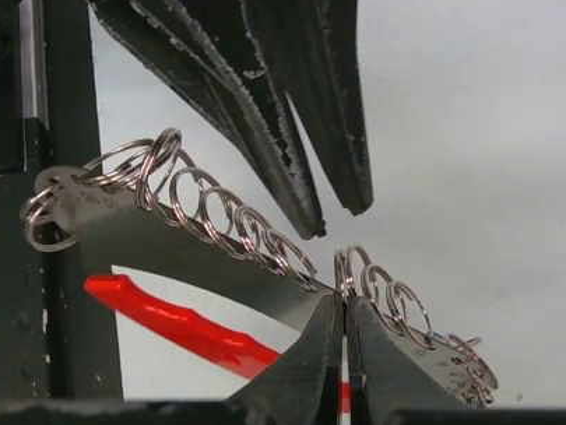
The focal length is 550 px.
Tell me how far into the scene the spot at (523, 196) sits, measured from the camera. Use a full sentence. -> The distance between the lens and the spot at (523, 196) is 39.9 centimeters.
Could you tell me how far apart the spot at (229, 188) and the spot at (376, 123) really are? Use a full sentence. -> The real-world distance between the spot at (229, 188) and the spot at (376, 123) is approximately 12.3 centimeters.
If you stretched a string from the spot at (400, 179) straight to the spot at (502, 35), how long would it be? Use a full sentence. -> The 3D distance between the spot at (400, 179) and the spot at (502, 35) comes to 17.0 centimeters.
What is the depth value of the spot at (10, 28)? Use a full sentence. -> The camera sees the spot at (10, 28) at a depth of 44.4 centimeters.
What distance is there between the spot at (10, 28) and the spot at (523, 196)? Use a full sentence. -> The spot at (10, 28) and the spot at (523, 196) sit about 40.7 centimeters from each other.
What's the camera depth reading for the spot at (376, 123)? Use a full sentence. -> In this image, the depth of the spot at (376, 123) is roughly 42.4 centimeters.
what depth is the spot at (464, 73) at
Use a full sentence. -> The spot at (464, 73) has a depth from the camera of 44.2 centimeters.
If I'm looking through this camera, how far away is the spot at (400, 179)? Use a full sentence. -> The spot at (400, 179) sits 40.5 centimeters from the camera.
